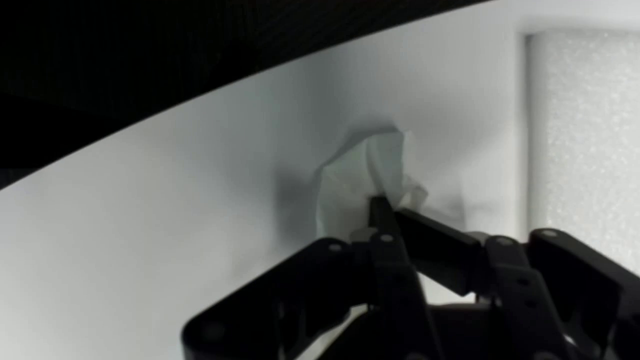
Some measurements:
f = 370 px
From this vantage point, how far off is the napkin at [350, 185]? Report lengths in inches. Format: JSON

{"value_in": 6.7}

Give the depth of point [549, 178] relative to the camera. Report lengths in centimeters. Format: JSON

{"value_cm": 17.5}

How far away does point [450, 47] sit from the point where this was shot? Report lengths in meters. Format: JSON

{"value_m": 0.172}

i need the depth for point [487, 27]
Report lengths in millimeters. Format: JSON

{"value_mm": 172}

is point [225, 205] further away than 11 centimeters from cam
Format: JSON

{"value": true}

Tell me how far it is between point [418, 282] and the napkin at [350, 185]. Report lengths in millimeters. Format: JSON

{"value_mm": 80}

